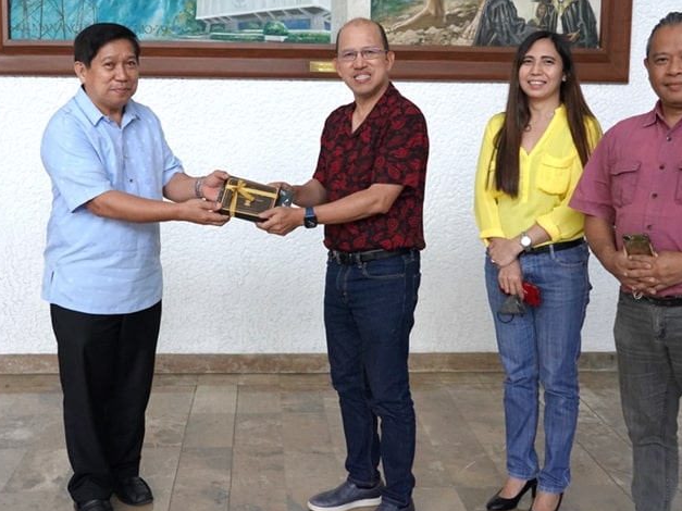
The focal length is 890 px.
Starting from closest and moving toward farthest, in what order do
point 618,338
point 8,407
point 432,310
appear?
point 618,338
point 8,407
point 432,310

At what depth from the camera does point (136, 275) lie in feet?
9.12

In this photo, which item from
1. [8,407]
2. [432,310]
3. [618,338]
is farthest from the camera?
[432,310]

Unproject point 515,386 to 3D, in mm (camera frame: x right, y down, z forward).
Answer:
(559, 422, 2918)

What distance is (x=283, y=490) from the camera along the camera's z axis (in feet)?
10.2

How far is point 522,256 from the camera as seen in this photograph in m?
2.81

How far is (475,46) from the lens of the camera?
14.6 feet

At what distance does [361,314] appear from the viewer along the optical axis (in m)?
2.73

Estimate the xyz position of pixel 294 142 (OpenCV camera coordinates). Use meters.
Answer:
(-0.23, -0.56, 4.45)

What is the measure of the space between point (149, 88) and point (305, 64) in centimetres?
77

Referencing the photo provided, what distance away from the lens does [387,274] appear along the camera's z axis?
2.68 meters

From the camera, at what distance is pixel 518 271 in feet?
9.13

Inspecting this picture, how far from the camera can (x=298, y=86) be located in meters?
4.41

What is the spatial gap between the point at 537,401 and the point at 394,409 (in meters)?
0.48

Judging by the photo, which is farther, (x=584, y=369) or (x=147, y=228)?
(x=584, y=369)

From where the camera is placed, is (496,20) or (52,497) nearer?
(52,497)

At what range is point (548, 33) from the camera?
9.34 feet

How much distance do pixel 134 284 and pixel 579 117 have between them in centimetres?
147

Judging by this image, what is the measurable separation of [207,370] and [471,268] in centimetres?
145

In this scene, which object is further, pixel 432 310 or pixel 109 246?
pixel 432 310

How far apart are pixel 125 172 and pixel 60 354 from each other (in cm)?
62

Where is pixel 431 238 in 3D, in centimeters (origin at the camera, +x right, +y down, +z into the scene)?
(46, -9, 459)

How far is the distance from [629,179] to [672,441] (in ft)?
2.51
